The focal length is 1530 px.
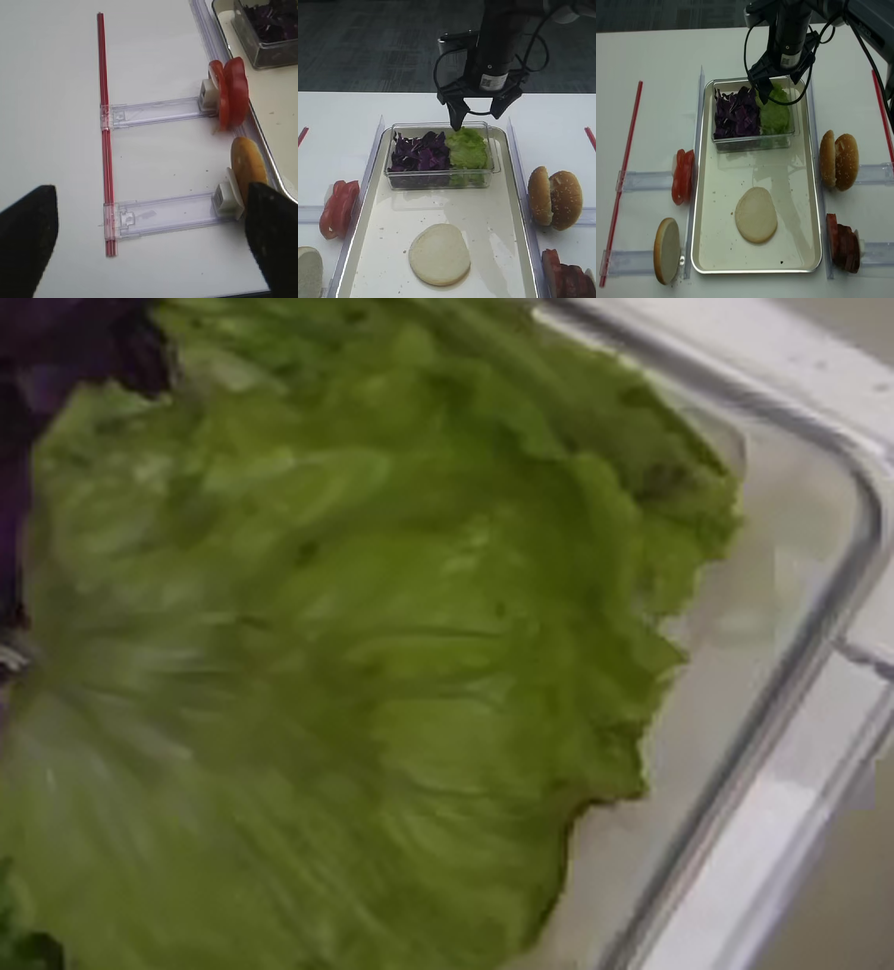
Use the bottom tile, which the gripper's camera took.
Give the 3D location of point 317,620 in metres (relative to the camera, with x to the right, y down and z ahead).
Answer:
(-0.015, -0.002, 0.177)

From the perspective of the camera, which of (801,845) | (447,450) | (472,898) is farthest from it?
(801,845)

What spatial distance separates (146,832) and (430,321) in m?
0.069

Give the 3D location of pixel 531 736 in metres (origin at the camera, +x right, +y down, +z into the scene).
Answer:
(0.010, 0.012, 0.188)

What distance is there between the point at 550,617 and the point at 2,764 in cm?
6.8

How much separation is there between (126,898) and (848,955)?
10.2cm

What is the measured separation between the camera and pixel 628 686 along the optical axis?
0.181 meters

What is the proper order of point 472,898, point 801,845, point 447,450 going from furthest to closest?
point 801,845 → point 472,898 → point 447,450

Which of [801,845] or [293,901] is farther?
[801,845]

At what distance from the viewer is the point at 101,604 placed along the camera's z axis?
0.569ft

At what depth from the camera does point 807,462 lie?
0.671 feet

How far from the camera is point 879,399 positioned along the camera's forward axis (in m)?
0.202

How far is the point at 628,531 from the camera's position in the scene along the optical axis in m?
0.175

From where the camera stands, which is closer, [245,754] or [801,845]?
[245,754]

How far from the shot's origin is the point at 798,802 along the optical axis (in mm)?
217

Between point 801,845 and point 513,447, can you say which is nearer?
point 513,447

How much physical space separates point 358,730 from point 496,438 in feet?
0.133

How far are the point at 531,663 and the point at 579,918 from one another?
51 mm

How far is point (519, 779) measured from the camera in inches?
7.46

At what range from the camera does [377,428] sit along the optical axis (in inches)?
6.49

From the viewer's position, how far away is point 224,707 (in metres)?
0.178

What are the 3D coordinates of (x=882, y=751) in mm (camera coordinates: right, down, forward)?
(60, 16, 214)

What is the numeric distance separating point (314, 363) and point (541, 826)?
0.064m
